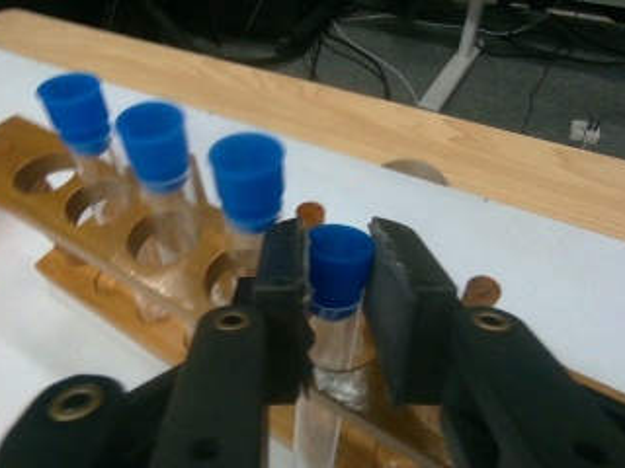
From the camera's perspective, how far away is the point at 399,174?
265mm

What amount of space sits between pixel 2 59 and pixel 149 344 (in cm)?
36.6

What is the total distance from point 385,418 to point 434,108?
1360mm

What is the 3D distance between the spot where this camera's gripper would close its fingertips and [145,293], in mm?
54

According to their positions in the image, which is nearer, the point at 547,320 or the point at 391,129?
the point at 547,320

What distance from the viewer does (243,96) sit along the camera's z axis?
0.364m

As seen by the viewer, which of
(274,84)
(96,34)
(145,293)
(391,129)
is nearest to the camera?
(145,293)

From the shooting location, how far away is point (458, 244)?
231 millimetres

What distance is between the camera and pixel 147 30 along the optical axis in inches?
54.82

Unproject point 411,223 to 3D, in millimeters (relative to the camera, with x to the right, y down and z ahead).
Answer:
(55, -6, 240)

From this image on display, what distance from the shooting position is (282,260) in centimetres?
7.9

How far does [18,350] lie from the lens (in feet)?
0.644

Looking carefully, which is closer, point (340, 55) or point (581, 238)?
point (581, 238)

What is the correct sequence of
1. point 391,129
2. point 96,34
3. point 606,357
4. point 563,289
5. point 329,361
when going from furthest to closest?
point 96,34 > point 391,129 > point 563,289 > point 606,357 > point 329,361

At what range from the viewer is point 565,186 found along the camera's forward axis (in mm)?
283

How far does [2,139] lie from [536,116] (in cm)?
144.7

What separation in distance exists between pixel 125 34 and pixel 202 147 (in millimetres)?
1361

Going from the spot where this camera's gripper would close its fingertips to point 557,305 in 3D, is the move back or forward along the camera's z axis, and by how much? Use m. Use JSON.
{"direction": "forward", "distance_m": 0.094}

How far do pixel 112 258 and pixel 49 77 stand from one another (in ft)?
1.069

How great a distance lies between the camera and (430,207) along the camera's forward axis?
0.812ft

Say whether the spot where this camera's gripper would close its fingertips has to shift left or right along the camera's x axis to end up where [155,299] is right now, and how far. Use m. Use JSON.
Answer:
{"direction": "left", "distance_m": 0.049}

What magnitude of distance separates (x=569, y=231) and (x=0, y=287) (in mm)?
308

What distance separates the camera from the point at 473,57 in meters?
1.509

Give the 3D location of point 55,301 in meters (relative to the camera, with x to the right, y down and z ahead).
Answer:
(-0.133, 0.035, 0.213)

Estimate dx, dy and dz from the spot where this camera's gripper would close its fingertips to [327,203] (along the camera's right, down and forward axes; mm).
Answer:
(4, -24, 138)

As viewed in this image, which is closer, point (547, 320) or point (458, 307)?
point (458, 307)

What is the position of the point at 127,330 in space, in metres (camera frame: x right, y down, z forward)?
(-0.083, 0.043, 0.187)
